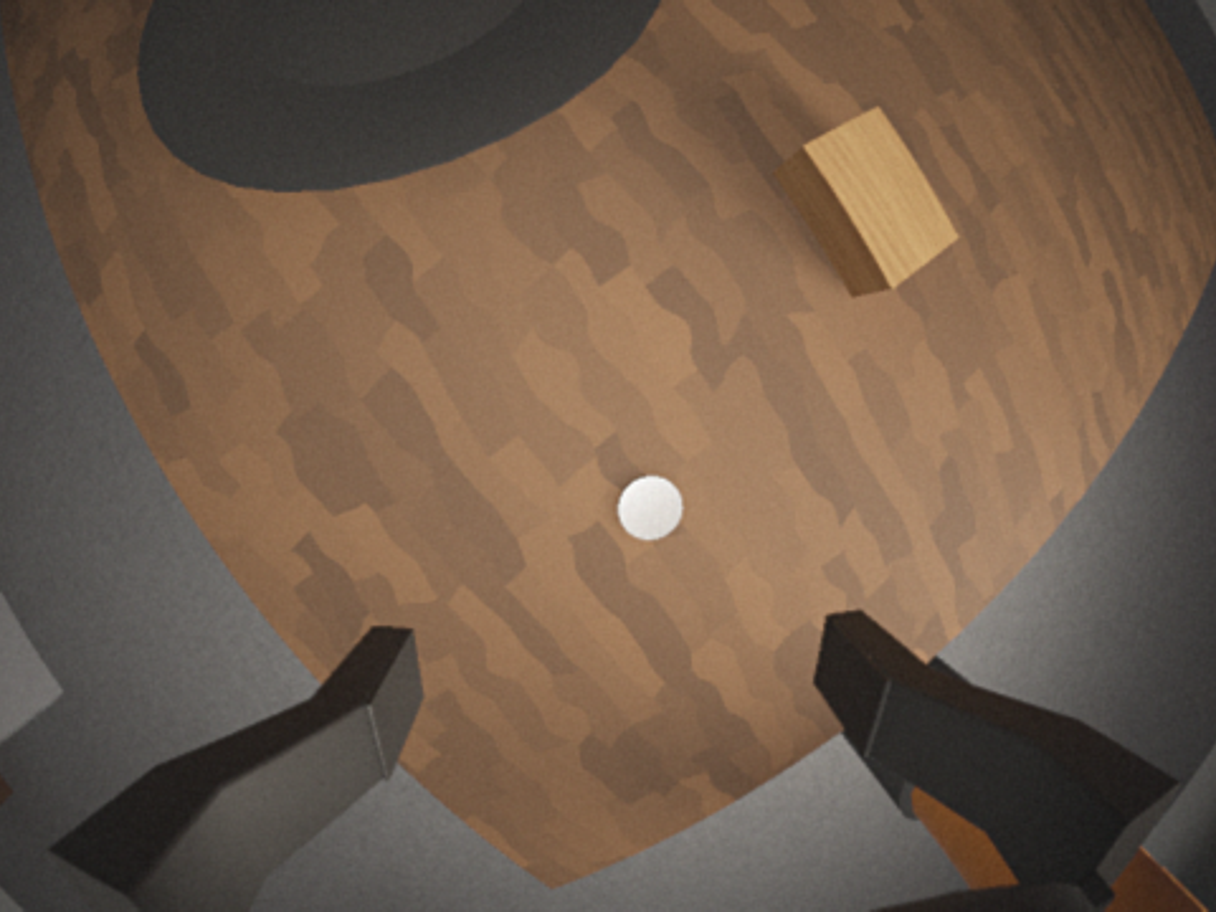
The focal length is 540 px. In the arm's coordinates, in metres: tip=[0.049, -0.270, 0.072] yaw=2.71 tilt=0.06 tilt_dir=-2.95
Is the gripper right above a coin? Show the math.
Coin: pixel (649, 507)
Spot straight below the gripper: (588, 525)
Error right in the picture ~ 0.024 m
Error up in the picture ~ 0.007 m
Picture right, in the arm's axes = (cos(yaw), sin(yaw)) = (cos(2.71), sin(2.71)) = (-0.908, 0.418)
Picture up, in the arm's axes = (-sin(yaw), cos(yaw)) = (-0.418, -0.908)
Move = error right * picture right + error up * picture up = 0.024 * (-0.908, 0.418) + 0.007 * (-0.418, -0.908) = (-0.025, 0.004) m
Target = tip + move = (0.049, -0.270) + (-0.025, 0.004) = (0.024, -0.266) m
Length of the move = sqrt((-0.025)**2 + 0.004**2) = 0.025 m
Lined up (within 0.02 m)? 0.025 >= 0.02, so no
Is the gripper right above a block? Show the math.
Block: pixel (867, 203)
Spot straight below the gripper: (588, 525)
Error right in the picture ~ 0.107 m
Error up in the picture ~ 0.126 m
Picture right, in the arm's axes = (cos(yaw), sin(yaw)) = (cos(2.71), sin(2.71)) = (-0.908, 0.418)
Picture up, in the arm's axes = (-sin(yaw), cos(yaw)) = (-0.418, -0.908)
Move = error right * picture right + error up * picture up = 0.107 * (-0.908, 0.418) + 0.126 * (-0.418, -0.908) = (-0.150, -0.070) m
Target = tip + move = (0.049, -0.270) + (-0.150, -0.070) = (-0.101, -0.340) m
Length of the move = sqrt((-0.150)**2 + (-0.070)**2) = 0.166 m
Lined up (within 0.02 m)? 0.166 >= 0.02, so no
